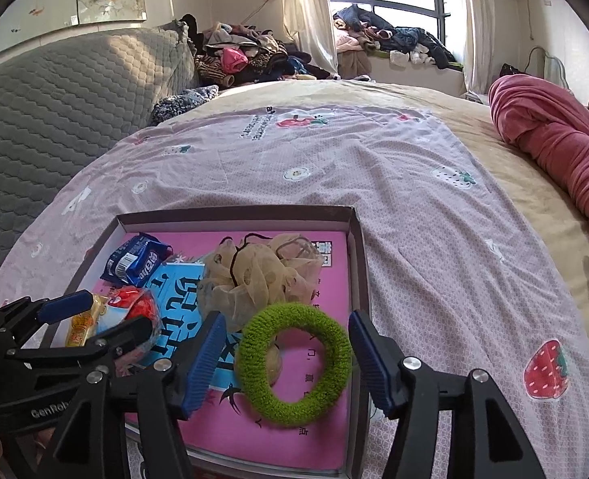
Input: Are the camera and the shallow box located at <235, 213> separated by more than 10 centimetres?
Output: yes
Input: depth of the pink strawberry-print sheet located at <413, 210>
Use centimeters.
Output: 26.2 centimetres
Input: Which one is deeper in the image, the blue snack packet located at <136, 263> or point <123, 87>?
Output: point <123, 87>
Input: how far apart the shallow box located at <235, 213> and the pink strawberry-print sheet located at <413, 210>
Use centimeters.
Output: 19.9 centimetres
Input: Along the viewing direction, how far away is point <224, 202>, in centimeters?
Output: 29.3 centimetres
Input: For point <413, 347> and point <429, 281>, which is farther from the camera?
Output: point <429, 281>
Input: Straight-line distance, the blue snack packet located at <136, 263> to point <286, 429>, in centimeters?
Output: 20.1 centimetres
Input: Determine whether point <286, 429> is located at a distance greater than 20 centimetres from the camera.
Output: no
